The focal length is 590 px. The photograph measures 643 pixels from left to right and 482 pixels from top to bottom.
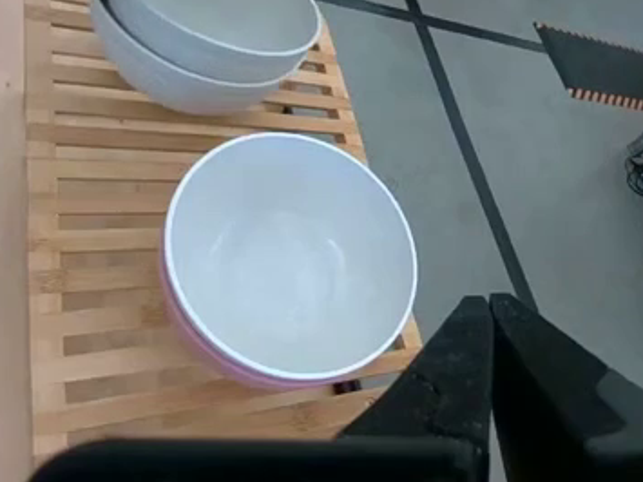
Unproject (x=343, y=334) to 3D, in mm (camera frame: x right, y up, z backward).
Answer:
(15, -56, -359)

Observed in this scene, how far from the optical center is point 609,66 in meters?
2.902

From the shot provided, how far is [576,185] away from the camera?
229.5 cm

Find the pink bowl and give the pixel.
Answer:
[270,363]

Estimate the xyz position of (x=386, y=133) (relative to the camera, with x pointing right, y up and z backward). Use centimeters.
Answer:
(23.0, 37.2, -200.6)

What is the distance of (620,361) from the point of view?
6.282ft

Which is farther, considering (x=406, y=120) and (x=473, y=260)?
(x=406, y=120)

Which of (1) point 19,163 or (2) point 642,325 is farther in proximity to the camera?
(2) point 642,325

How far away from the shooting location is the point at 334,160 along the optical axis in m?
0.377

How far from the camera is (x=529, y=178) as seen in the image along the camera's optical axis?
2191 millimetres

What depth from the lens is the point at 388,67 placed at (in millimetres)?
2180

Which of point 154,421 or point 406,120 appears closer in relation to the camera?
point 154,421

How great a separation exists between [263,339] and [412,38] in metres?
2.199

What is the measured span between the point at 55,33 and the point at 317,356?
0.314 metres

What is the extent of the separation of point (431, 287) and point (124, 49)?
1477mm

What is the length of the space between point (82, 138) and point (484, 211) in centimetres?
174.7

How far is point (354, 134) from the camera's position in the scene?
52.9 cm

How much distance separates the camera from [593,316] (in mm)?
1969
